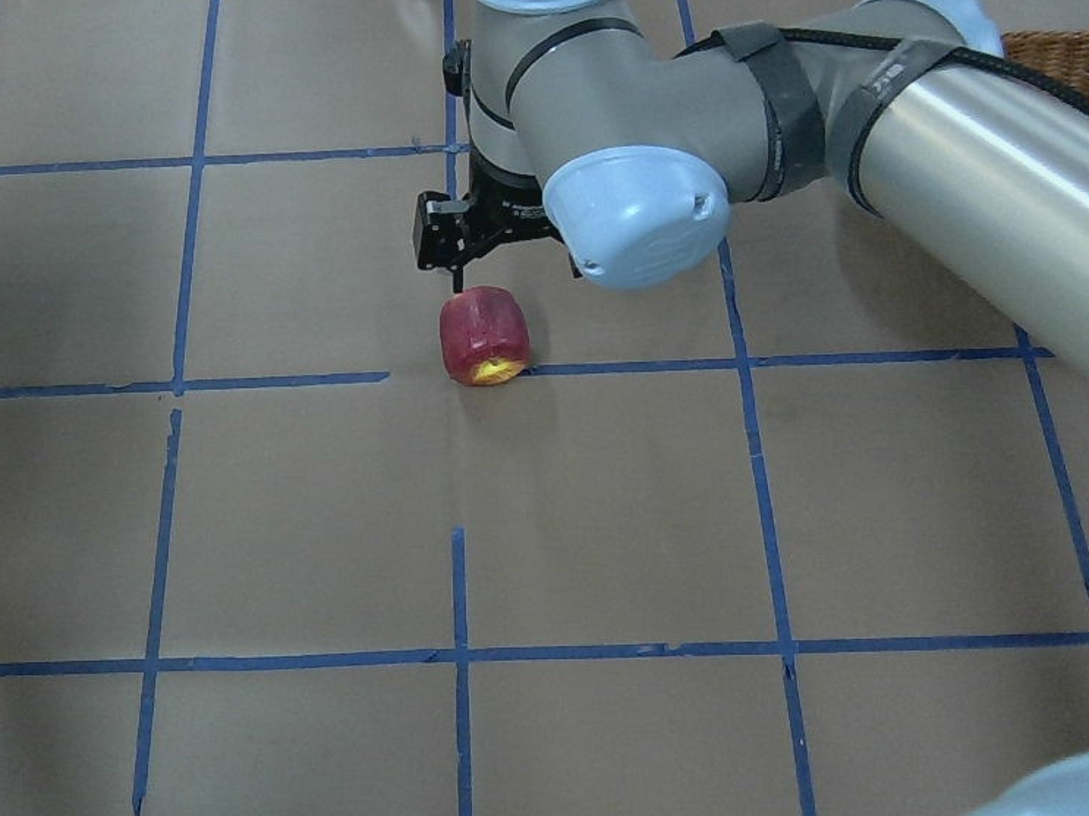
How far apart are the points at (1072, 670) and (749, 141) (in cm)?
54.1
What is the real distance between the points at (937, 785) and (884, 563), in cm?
16.2
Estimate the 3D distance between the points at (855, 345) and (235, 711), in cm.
59.0
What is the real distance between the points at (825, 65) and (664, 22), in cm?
60.6
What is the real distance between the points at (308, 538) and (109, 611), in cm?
16.7
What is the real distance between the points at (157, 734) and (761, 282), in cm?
62.6
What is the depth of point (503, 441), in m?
0.86
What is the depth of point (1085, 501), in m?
0.81
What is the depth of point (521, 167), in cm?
60.4
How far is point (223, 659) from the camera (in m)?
0.80
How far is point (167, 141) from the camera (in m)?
1.00
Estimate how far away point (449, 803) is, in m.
0.74
